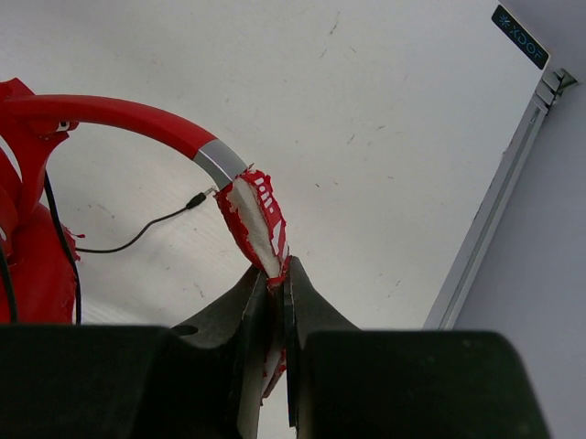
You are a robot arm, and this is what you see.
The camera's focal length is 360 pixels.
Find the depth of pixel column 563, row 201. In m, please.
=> 0.434
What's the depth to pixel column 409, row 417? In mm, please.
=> 30
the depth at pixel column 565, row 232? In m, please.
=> 0.405
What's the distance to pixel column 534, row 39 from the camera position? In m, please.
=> 0.525
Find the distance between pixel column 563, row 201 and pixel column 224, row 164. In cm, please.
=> 47.4
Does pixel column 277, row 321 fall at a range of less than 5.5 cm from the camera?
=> No
